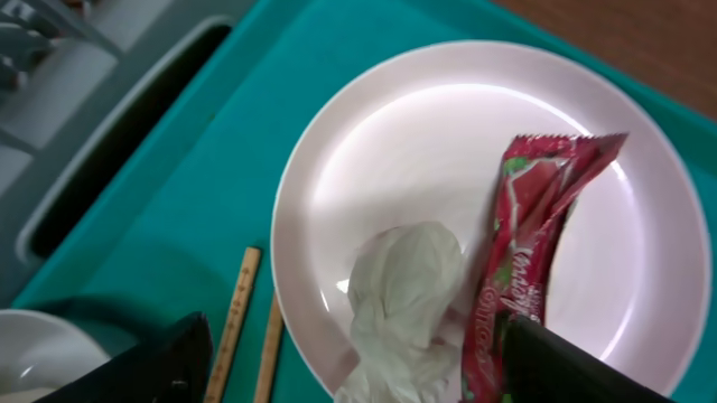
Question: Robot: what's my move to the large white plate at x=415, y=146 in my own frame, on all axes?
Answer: 0.028 metres right, 0.022 metres up and 0.100 metres forward in the gripper frame.

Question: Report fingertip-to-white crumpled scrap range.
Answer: That's about 0.052 metres.

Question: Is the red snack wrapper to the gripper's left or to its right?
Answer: Confirmed: right.

